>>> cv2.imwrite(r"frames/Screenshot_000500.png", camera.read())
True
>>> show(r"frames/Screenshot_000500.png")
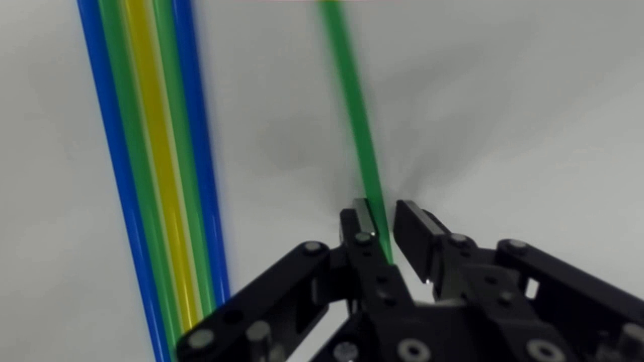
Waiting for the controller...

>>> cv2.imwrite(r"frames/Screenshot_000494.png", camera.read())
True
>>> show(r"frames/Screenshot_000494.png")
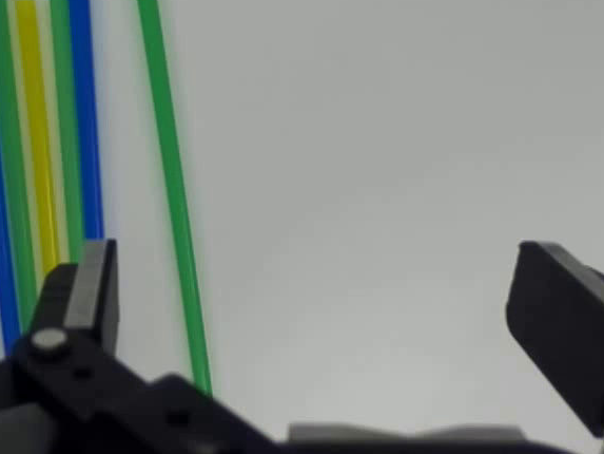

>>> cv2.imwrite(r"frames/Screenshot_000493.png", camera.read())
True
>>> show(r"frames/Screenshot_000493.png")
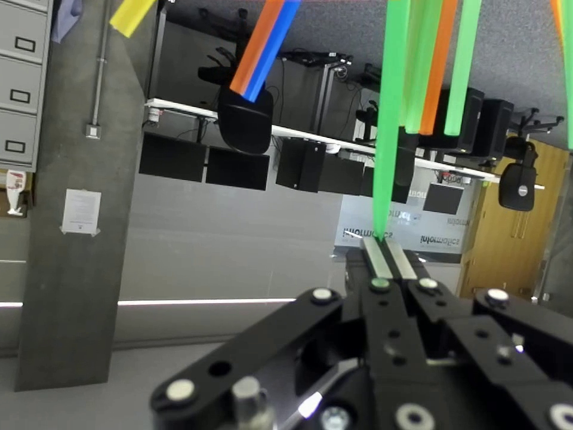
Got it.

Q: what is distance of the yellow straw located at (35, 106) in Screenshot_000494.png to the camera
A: 28.1cm
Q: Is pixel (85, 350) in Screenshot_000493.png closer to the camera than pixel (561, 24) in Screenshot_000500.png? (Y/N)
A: N
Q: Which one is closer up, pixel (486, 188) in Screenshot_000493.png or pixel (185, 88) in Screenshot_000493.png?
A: Pixel (185, 88) in Screenshot_000493.png
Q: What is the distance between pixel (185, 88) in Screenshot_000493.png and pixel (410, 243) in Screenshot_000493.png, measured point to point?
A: 316.3cm
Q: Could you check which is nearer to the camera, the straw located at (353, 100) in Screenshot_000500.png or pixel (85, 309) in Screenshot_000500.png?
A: The straw located at (353, 100) in Screenshot_000500.png
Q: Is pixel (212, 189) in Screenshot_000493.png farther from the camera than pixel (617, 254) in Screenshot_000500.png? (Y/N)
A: Y
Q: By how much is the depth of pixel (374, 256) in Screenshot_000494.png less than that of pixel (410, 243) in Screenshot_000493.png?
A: 467.6cm
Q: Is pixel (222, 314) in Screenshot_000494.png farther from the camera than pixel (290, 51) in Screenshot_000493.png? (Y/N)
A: N
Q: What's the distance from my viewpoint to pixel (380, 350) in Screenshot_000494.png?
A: 35.1cm
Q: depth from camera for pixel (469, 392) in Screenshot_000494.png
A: 36.7cm
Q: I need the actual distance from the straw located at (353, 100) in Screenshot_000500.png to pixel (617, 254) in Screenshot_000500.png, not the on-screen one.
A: 14.9cm
